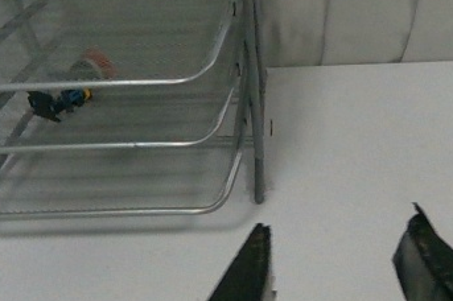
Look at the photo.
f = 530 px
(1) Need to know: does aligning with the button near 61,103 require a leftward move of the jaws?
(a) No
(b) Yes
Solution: (b) Yes
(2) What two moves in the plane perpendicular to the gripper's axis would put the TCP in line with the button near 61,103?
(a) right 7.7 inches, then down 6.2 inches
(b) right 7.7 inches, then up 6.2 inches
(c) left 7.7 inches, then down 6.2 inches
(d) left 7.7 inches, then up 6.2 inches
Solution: (c) left 7.7 inches, then down 6.2 inches
